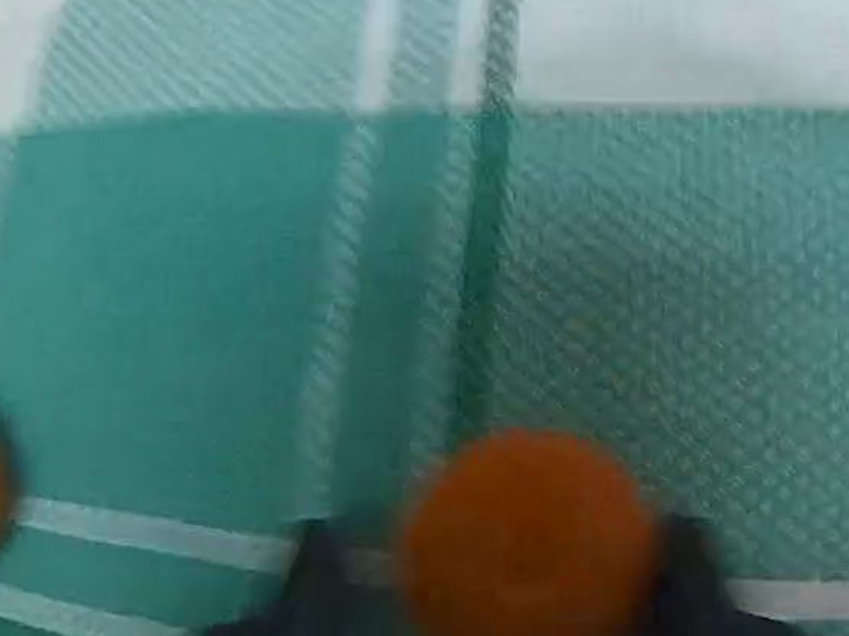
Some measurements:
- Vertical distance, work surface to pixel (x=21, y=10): 0.0 cm
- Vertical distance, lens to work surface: 13.2 cm
